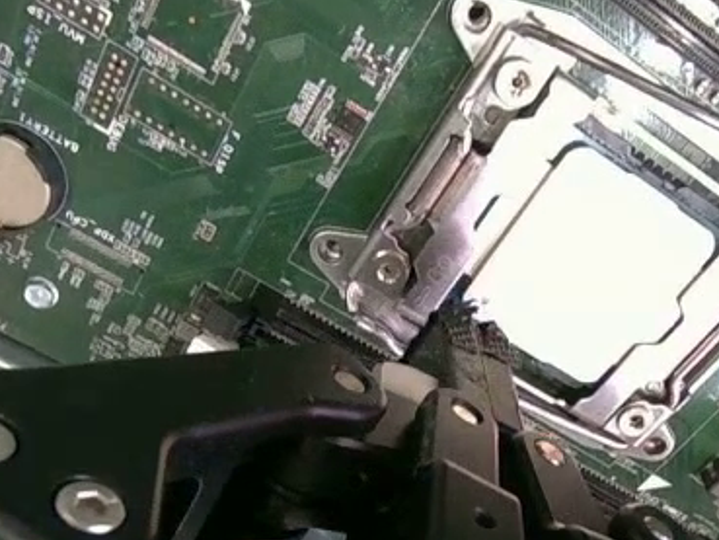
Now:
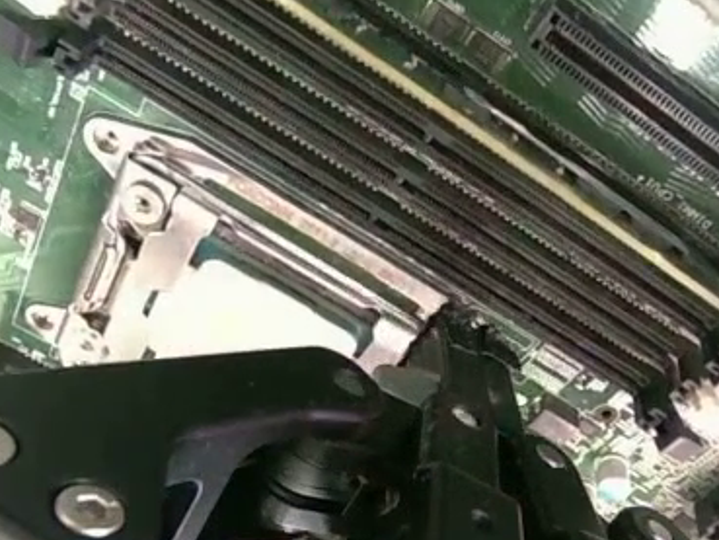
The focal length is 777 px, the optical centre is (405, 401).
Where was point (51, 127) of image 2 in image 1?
[410, 6]
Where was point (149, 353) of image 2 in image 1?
[465, 278]
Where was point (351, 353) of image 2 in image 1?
[708, 259]
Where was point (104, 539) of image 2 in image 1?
on the gripper
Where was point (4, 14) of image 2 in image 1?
out of view
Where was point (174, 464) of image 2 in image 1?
on the gripper
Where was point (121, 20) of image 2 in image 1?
out of view
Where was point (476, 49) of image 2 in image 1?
out of view
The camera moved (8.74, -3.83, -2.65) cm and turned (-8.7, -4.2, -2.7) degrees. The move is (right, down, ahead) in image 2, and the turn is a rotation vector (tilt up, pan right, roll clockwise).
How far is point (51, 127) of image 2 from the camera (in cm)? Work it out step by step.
Same point in image 1: (410, 6)
Lens distortion: small
Without the rotation = (410, 6) rotated by (8.7, 4.2, 2.7) degrees = (494, -156)
Parallax in x = 494 - 51 = 443 px
Pixels from centre = 494 - 405 = 89 px
Depth = (focal length * move right - pixels from centre * move ahead) / parallax = (777 * 8.74 - 89 * (-2.65)) / 443 = (6790.98 - (-235.85)) / 443 = 7026.83 / 443 = 15.9 cm
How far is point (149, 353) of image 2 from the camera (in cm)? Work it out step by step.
Same point in image 1: (465, 278)
Lens distortion: small
Without the rotation = (465, 278) rotated by (8.7, 4.2, 2.7) degrees = (535, 156)
Parallax in x = 535 - 149 = 386 px
Pixels from centre = 535 - 405 = 130 px
Depth = (focal length * move right - pixels from centre * move ahead) / parallax = (777 * 8.74 - 130 * (-2.65)) / 386 = (6790.98 - (-344.5)) / 386 = 7135.48 / 386 = 18.5 cm
